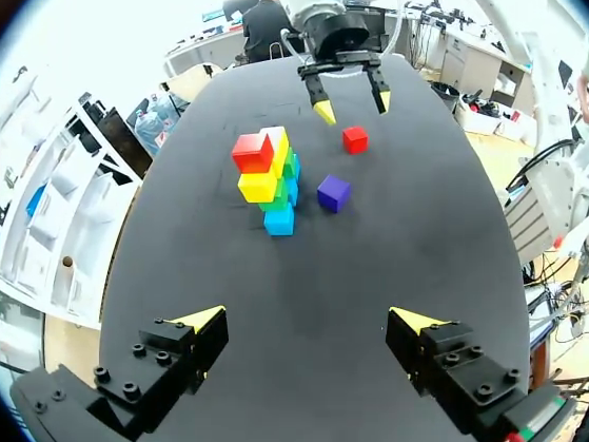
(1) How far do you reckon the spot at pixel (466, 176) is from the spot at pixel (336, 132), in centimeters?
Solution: 24 cm
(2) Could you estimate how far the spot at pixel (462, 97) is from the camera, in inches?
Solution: 49 in
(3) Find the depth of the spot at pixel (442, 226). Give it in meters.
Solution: 0.25 m
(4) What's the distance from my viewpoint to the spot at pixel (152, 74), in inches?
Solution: 71 in
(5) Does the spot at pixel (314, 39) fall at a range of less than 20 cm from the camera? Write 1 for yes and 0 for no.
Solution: 0
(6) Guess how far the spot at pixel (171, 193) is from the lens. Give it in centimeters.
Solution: 37 cm
